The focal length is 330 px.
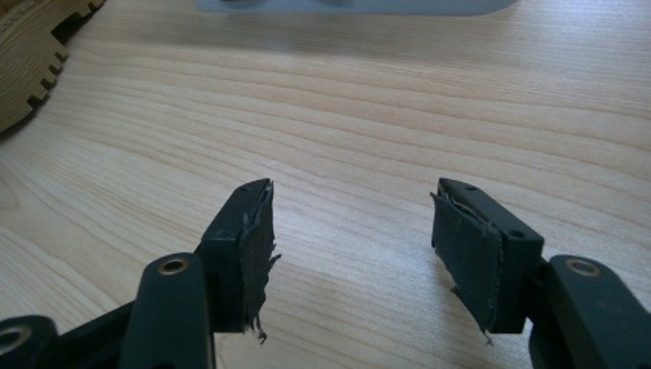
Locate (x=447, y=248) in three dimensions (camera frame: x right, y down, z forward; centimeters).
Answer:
(3.4, 1.7, 9.2)

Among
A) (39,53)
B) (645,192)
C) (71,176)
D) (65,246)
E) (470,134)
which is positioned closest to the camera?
(645,192)

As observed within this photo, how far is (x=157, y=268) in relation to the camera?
0.07 m

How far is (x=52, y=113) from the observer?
0.24 meters

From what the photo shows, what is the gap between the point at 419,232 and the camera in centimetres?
12.4

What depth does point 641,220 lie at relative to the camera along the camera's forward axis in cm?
10.6

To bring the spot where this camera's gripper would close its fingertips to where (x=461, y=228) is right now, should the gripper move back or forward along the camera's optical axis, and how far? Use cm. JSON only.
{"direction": "back", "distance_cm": 3.0}

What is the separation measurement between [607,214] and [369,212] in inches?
3.13

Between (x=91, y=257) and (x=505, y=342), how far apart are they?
180 mm

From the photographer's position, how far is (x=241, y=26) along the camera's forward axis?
0.23 metres

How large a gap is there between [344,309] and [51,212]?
178mm

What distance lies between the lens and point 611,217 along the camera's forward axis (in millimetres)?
109

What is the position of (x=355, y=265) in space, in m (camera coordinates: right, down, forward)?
(0.012, 0.030, 0.124)

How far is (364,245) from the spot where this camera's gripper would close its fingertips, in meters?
0.02

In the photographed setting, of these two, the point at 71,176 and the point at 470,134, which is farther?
the point at 71,176

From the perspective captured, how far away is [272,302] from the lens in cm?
12.6

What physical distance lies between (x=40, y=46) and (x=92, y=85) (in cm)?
7.2

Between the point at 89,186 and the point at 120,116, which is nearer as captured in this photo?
the point at 89,186

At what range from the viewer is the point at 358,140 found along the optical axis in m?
0.15

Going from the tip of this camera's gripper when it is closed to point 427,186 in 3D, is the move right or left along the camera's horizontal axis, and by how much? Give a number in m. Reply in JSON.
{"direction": "right", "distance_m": 0.032}

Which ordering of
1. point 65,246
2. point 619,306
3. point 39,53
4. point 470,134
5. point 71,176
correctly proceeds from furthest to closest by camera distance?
point 39,53 → point 71,176 → point 65,246 → point 470,134 → point 619,306

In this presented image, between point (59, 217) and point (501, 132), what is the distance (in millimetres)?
228

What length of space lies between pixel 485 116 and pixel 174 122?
168 millimetres

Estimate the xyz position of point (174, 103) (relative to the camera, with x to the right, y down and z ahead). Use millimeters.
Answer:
(-93, -51, 207)

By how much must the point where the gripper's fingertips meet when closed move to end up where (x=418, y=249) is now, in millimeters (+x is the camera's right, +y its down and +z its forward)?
(25, 15, 8)

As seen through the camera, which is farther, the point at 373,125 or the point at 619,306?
the point at 373,125

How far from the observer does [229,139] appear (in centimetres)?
17.7
